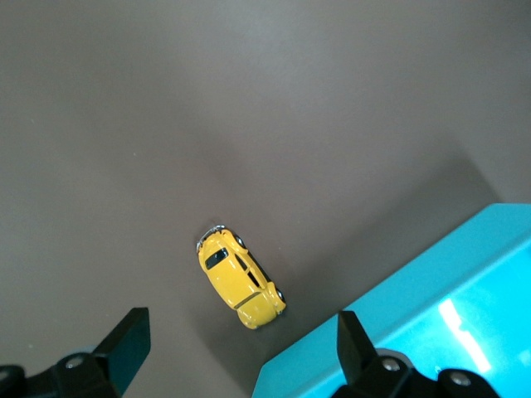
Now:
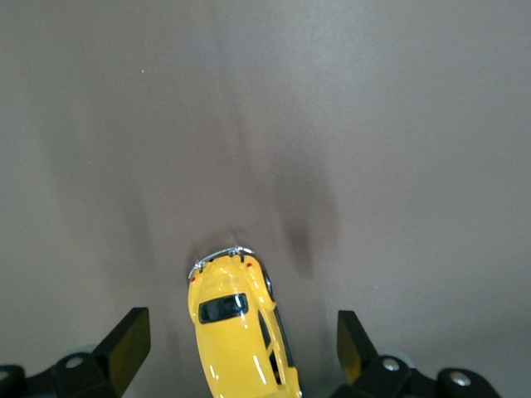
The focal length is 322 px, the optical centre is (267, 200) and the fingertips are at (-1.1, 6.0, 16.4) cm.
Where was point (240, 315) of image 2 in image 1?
[225, 258]
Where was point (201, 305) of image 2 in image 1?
[205, 261]
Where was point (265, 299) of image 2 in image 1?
[239, 248]
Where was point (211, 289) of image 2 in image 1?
[208, 252]
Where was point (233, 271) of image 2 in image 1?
[217, 239]
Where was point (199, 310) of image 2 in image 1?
[205, 264]
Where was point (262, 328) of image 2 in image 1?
[239, 262]
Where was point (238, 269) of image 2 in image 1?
[219, 237]
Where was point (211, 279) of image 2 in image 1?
[207, 247]
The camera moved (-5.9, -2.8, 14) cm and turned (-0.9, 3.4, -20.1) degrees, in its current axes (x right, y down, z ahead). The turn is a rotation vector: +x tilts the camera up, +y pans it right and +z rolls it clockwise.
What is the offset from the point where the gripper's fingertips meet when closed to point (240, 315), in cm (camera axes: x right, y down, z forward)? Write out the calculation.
Same point in image 1: (225, 258)
Lens distortion: small
Corrected for the turn = (225, 258) rotated by (0.9, -3.4, 20.1) degrees = (189, 232)
Parallax in y = 232 - 315 = -83 px
Pixels from centre = 232 - 200 = 32 px
Depth = (focal length * move down - pixels from centre * move ahead) / parallax = (322 * (-2.8) - 32 * 14) / (-83) = (-901.6 - 448) / (-83) = -1349.6 / (-83) = 16.3 cm
Right of the camera = (x - centre x) * depth / focal length = (240 - 267) * 16.3 / 322 = -1.4 cm
Down from the camera = (y - centre y) * depth / focal length = (315 - 200) * 16.3 / 322 = 5.8 cm
From the fingertips = (right, down, depth) - fingertips = (-1.4, 5.8, 16.3) - (-1.1, 6.0, 16.4) = (-0.3, -0.2, -0.1) cm
Would closing now pinch that exact spot? yes
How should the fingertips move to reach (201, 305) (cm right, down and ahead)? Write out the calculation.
Same point in image 1: (205, 261)
Lens distortion: small
Corrected for the turn = (205, 261) rotated by (0.9, -3.4, 20.1) degrees = (169, 228)
Parallax in y = 228 - 305 = -77 px
Pixels from centre = 228 - 200 = 28 px
Depth = (focal length * move down - pixels from centre * move ahead) / parallax = (322 * (-2.8) - 28 * 14) / (-77) = (-901.6 - 392) / (-77) = -1293.6 / (-77) = 16.8 cm
Right of the camera = (x - centre x) * depth / focal length = (201 - 267) * 16.8 / 322 = -3.4 cm
Down from the camera = (y - centre y) * depth / focal length = (305 - 200) * 16.8 / 322 = 5.5 cm
From the fingertips = (right, down, depth) - fingertips = (-3.4, 5.5, 16.8) - (-1.1, 6.0, 16.4) = (-2.3, -0.5, 0.4) cm
Would closing now pinch that exact spot? maybe
